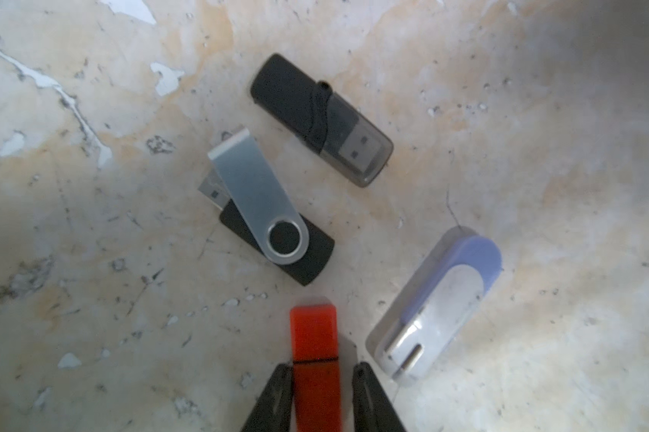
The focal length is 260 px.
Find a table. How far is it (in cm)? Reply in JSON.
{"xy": [91, 277], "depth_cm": 9.0}
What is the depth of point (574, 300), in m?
0.100
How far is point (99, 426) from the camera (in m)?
0.090
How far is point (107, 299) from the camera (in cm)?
9.0
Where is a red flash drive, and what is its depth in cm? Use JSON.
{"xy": [314, 336], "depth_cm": 8.7}
